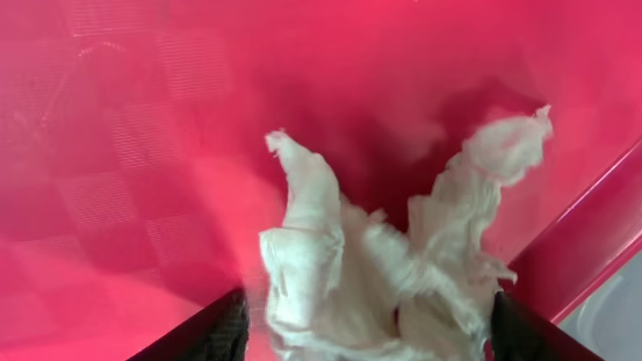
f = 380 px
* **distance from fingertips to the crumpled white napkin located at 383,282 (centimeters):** 1.6
